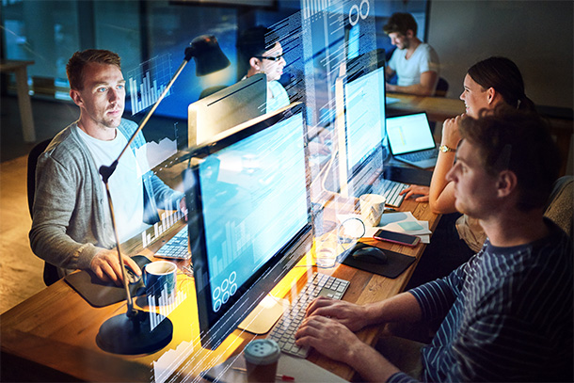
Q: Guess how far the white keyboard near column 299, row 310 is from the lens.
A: 2.10 m
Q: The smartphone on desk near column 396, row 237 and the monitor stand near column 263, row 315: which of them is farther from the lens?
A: the smartphone on desk
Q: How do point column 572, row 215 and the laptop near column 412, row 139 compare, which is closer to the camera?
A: point column 572, row 215
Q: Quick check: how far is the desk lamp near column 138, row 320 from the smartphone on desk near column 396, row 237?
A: 0.97 m
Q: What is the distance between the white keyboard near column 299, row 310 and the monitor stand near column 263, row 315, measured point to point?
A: 0.10 m
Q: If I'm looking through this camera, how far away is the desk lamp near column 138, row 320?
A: 1.96 m
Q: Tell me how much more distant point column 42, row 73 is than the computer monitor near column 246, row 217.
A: 0.40 m
